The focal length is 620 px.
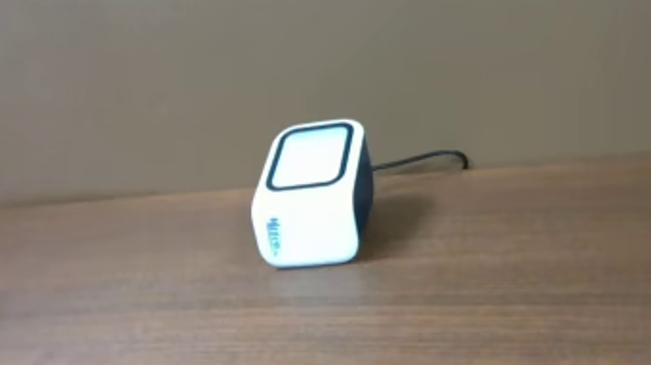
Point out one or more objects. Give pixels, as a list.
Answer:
- dark cable (459, 154)

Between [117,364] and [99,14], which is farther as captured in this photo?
[99,14]

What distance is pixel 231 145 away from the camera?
718 millimetres

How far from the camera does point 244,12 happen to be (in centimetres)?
63.8

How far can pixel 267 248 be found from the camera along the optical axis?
0.53m

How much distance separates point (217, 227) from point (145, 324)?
157 mm

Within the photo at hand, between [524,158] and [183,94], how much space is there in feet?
1.23

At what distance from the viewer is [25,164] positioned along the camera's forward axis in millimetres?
839

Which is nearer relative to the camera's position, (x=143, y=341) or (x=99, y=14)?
(x=143, y=341)

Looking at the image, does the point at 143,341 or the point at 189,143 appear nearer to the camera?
the point at 143,341

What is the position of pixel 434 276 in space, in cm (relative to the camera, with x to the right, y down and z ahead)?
(8.4, 7.2, 46.4)

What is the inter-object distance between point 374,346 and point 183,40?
1.355 ft

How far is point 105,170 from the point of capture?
797 millimetres

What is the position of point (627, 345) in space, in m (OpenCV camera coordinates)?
(0.179, 0.097, 0.343)

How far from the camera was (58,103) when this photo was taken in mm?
773

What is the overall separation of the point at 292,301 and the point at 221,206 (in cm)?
23.8

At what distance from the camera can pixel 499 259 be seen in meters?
0.46

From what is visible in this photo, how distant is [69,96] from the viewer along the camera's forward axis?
76.3 cm
